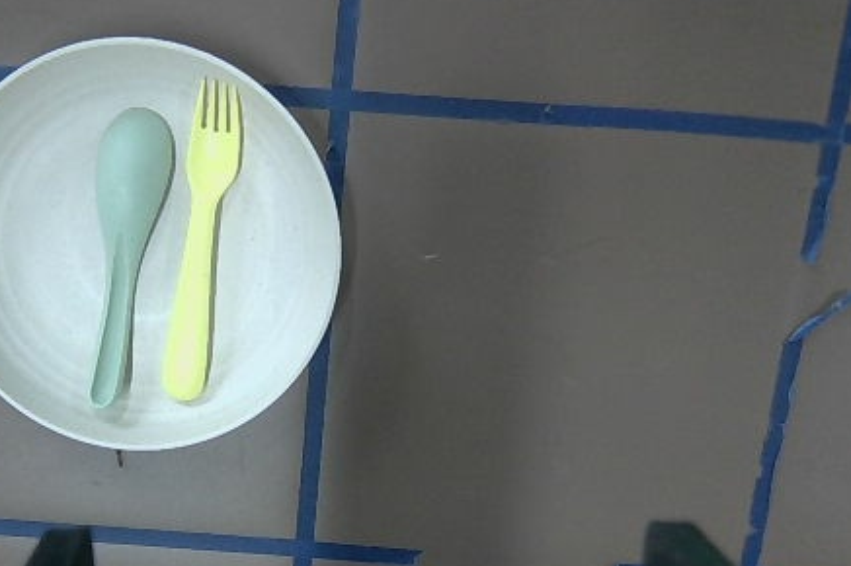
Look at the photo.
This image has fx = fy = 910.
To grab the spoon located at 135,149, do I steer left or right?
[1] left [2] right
[1] left
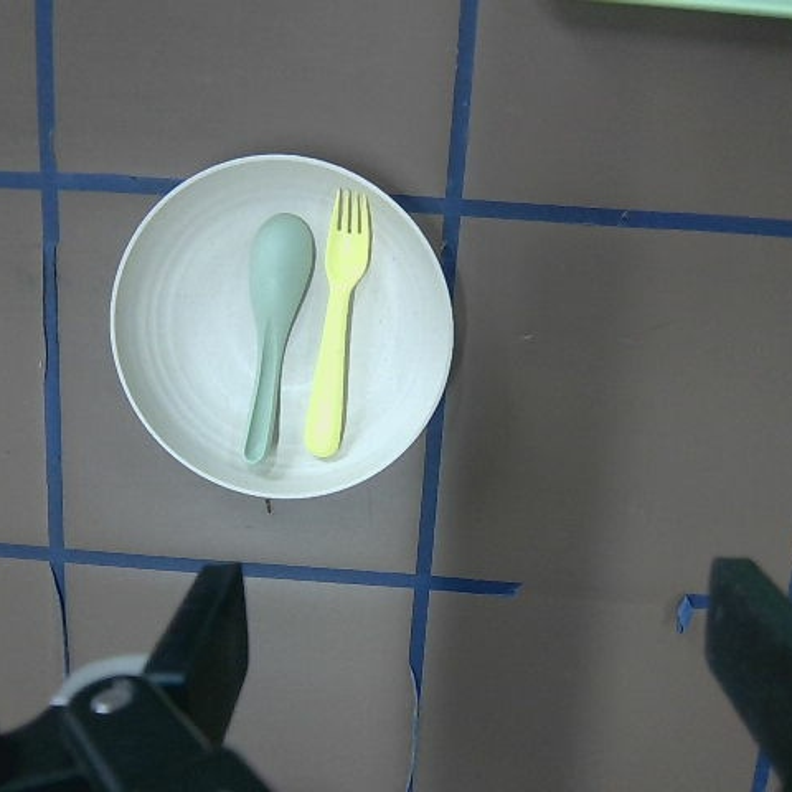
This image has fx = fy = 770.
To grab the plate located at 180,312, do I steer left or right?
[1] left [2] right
[1] left
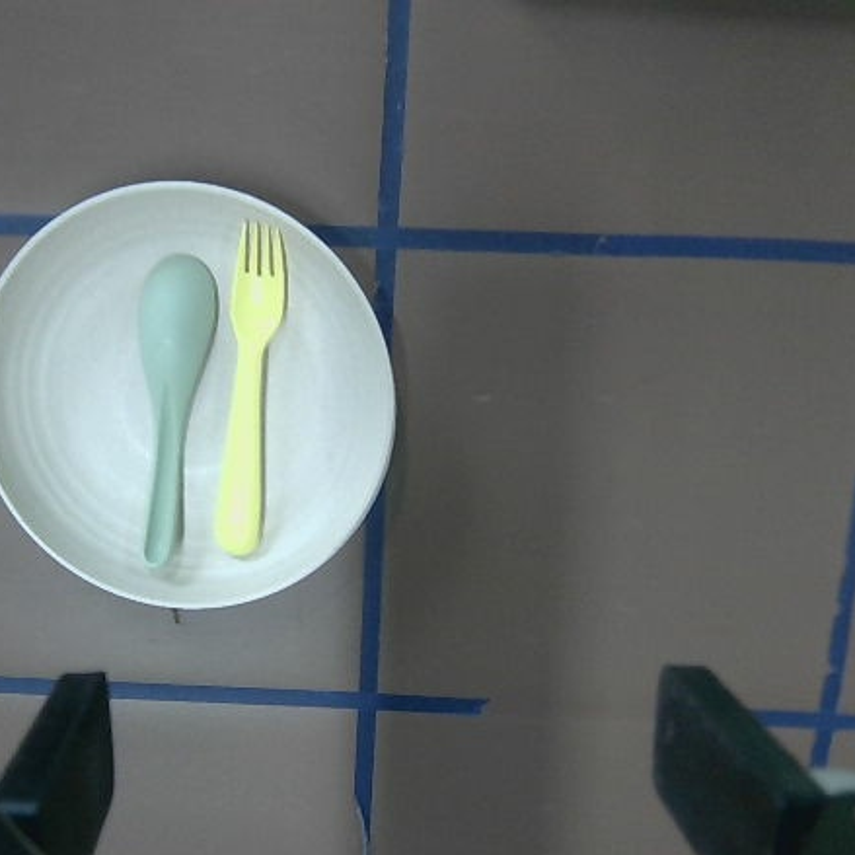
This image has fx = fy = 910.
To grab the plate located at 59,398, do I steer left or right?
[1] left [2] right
[1] left
